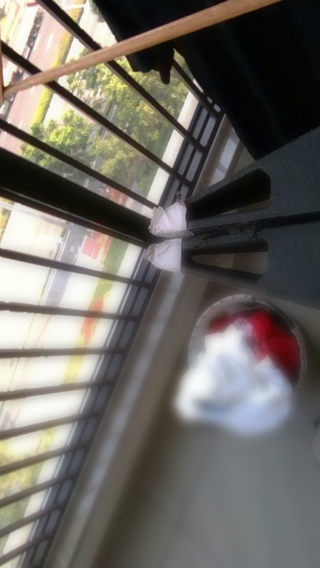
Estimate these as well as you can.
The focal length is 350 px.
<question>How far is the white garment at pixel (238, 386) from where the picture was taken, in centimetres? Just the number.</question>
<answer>95.6</answer>
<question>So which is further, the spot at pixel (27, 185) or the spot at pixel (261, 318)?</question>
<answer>spot at pixel (261, 318)</answer>
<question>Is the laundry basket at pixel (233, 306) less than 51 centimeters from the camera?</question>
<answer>no</answer>
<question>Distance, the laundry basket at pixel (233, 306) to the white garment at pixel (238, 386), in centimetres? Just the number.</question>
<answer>23.4</answer>
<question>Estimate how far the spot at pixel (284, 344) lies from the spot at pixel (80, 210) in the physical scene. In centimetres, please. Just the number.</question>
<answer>62.5</answer>
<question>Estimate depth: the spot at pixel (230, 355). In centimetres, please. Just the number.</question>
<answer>96.8</answer>
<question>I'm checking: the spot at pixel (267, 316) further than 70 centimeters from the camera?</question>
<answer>yes</answer>
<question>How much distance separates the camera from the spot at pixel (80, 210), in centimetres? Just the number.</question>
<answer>86.8</answer>
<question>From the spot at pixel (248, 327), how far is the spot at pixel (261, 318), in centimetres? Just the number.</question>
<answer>4.4</answer>
